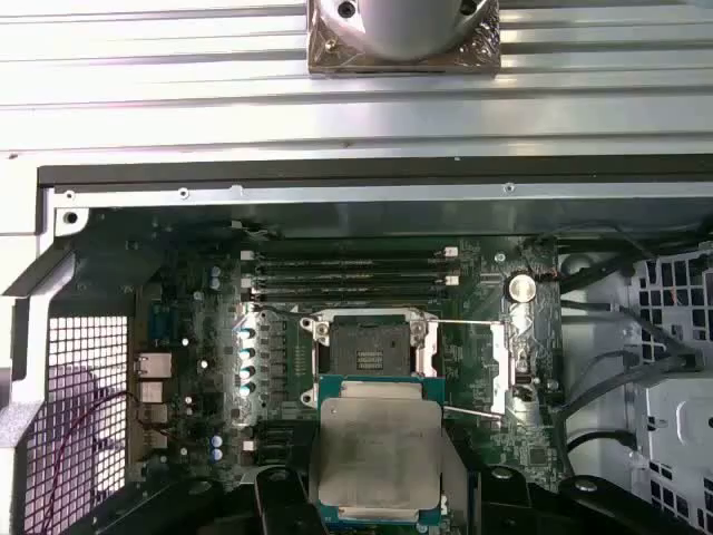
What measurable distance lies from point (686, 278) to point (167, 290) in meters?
0.359

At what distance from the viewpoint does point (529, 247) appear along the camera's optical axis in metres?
0.332

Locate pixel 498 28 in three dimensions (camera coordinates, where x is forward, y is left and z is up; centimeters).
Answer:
(35.6, -11.8, 19.8)

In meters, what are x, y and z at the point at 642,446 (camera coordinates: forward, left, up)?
(0.247, -0.163, -0.098)

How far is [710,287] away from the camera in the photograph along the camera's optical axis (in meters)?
0.265

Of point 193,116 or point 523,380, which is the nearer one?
point 523,380

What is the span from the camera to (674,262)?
0.966 feet

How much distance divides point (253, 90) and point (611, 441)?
400 mm

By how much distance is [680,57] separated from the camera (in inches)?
14.18

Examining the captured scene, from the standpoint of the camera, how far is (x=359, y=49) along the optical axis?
14.10 inches

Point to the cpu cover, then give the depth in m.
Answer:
(501, 369), 0.323 m

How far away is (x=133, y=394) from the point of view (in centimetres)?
29.7

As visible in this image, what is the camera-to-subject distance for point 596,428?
333 millimetres

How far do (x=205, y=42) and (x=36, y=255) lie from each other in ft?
0.877

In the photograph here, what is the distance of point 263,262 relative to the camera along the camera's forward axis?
1.083 feet

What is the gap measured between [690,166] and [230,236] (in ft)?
0.897

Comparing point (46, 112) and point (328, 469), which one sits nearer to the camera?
point (328, 469)

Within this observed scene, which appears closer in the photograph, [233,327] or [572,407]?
[572,407]
